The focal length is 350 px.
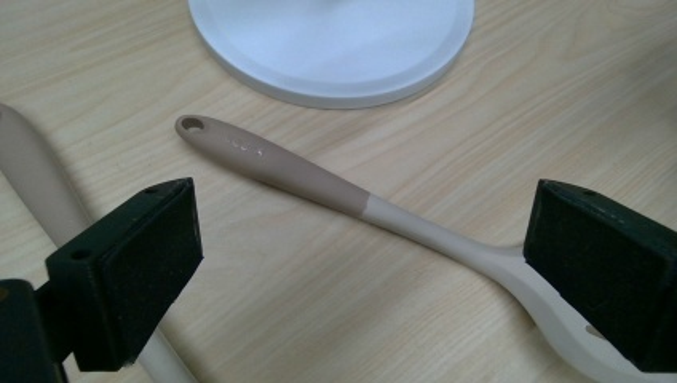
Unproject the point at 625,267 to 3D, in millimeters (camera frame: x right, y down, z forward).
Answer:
(58, 15, 70)

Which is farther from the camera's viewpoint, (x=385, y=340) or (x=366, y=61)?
(x=366, y=61)

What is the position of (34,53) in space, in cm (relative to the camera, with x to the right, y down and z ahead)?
(-19.9, -9.1, 22.6)

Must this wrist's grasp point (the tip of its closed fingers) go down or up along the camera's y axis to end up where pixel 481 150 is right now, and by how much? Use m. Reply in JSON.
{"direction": "up", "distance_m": 0.028}

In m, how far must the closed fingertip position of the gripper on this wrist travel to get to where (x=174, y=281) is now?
0.06

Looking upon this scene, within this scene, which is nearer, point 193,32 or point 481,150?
point 481,150

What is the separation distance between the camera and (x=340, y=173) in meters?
0.21

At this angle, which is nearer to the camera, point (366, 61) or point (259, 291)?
point (259, 291)

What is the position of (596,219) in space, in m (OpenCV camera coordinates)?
(0.056, 0.006, 0.075)

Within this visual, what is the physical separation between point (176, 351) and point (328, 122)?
5.98 inches

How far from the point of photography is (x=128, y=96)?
21.9cm

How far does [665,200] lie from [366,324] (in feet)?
0.68

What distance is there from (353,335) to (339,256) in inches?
1.62

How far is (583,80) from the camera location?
0.25m

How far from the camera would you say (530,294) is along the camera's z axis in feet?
0.57

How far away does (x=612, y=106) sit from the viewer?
24.4cm

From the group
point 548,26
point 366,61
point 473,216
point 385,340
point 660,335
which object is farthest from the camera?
point 548,26

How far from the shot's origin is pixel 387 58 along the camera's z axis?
0.764 ft

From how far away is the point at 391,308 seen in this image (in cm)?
18.1

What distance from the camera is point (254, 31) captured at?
0.23 meters

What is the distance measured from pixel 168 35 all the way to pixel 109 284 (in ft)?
0.76

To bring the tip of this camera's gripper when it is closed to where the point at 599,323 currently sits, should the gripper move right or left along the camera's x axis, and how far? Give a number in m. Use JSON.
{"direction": "right", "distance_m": 0.048}

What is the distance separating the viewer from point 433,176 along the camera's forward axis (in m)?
0.21

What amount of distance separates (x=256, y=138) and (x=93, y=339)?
5.81 inches

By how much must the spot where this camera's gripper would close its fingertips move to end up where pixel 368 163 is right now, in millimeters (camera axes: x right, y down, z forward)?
(8, -19, 101)

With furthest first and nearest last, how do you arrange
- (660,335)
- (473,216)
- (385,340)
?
1. (473,216)
2. (385,340)
3. (660,335)

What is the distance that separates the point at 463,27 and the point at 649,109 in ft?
0.47
